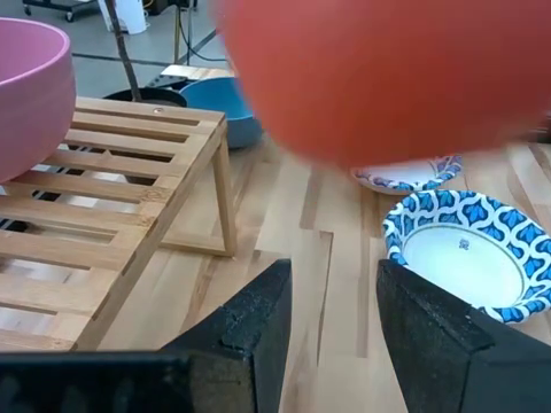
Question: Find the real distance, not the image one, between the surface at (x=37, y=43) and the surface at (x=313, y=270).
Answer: about 31.0 centimetres

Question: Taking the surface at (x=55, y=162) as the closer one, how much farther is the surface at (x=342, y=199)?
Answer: about 23.5 centimetres

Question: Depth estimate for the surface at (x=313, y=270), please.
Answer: about 40.8 centimetres

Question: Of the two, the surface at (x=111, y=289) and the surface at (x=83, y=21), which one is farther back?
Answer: the surface at (x=83, y=21)

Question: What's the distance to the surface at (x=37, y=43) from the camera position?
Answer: about 26.9 centimetres

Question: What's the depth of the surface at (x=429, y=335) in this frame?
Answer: about 6.9 centimetres

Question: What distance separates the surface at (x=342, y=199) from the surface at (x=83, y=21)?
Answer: about 442.5 centimetres

